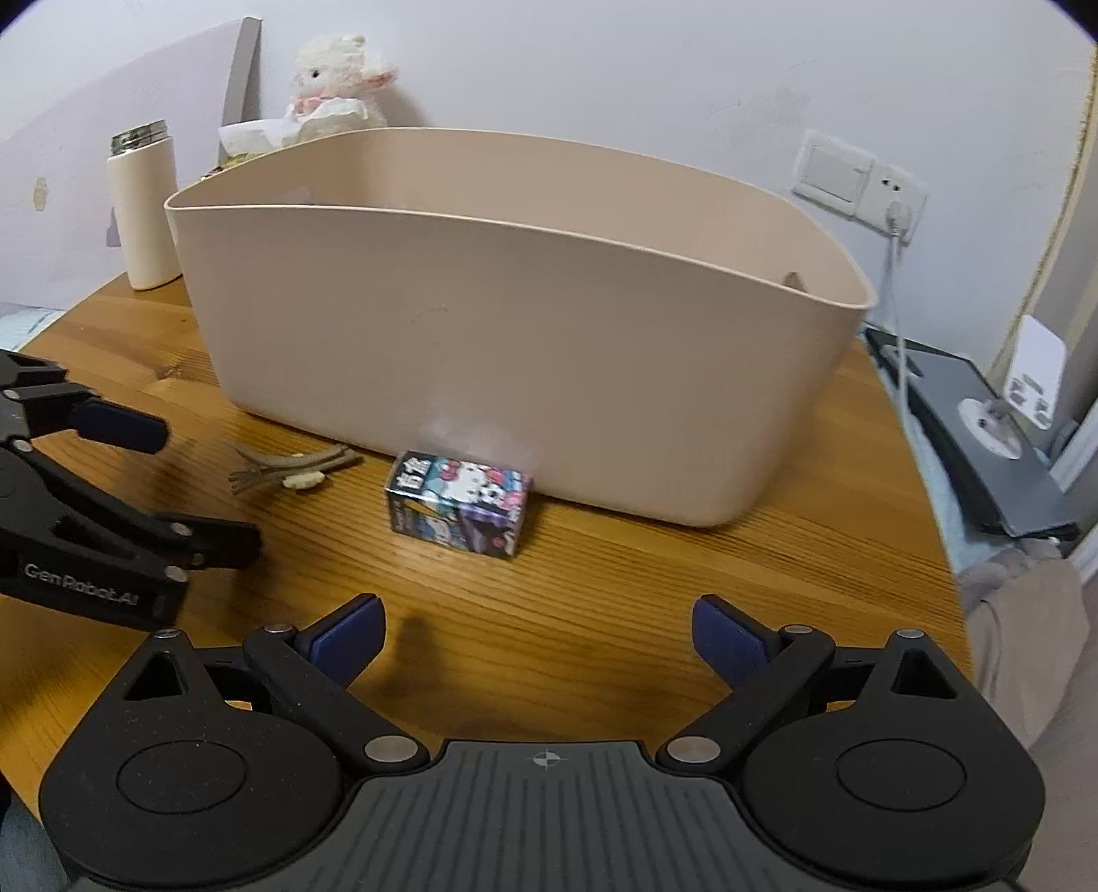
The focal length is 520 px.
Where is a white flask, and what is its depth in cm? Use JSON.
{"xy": [138, 233], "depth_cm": 30.4}
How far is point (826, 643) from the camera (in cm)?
8.3
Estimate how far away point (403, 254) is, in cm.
14.0
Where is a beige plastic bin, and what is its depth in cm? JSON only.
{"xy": [574, 314], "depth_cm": 14.5}
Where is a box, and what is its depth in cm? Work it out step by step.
Pixel: (466, 506)
Edges: (385, 489), (523, 517)
Size in pixels = √((523 - 385)² + (517 - 489)²) = 141 px
Actual size ≈ 5.2 cm
Depth = focal length × actual size / size in pixels = 520 × 5.2 / 141 = 19.2 cm
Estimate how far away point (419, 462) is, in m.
0.196
